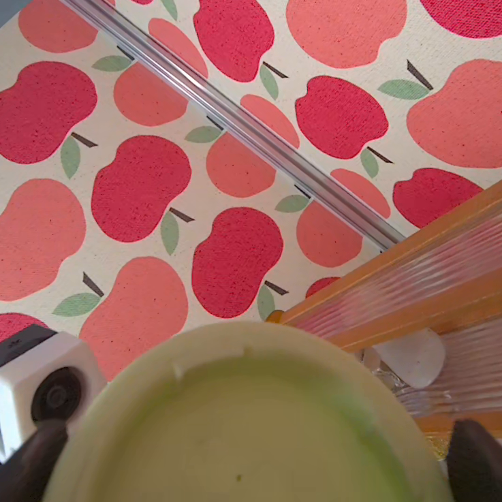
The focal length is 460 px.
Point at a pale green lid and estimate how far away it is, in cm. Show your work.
Pixel: (248, 482)
Edge pixels: (56, 466), (438, 466)
Size in pixels = 438 - 56 = 382 px
True size ≈ 7.2 cm
Depth = focal length × true size / size in pixels = 460 × 7.2 / 382 = 8.7 cm
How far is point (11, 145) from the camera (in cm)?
75.3
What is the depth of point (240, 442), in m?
0.089
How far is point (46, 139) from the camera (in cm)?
77.0
